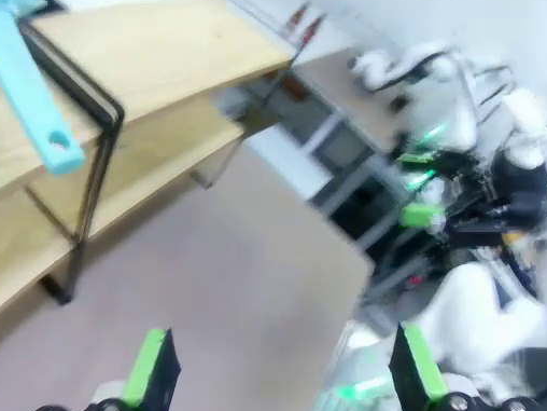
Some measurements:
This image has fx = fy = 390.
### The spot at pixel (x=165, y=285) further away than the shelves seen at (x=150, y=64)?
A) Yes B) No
A)

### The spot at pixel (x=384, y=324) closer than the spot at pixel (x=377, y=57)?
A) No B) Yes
A)

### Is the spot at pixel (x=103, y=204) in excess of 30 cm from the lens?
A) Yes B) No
A)

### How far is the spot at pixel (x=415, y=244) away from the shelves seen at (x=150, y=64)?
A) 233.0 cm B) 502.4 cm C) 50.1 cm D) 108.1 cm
A)

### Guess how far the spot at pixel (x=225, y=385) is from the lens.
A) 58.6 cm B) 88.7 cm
A)

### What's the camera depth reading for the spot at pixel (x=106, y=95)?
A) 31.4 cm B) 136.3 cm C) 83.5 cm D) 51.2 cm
A)

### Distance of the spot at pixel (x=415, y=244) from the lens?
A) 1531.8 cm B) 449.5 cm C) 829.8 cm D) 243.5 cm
D)

